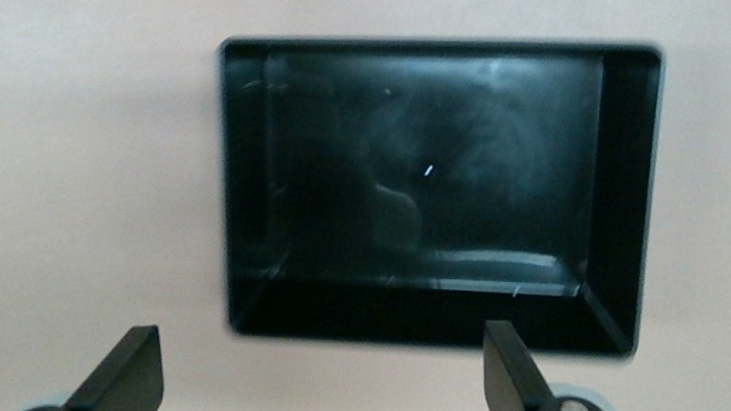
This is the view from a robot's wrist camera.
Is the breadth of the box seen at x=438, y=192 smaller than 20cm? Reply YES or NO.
NO.
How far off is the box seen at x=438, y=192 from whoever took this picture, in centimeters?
~50.8cm.
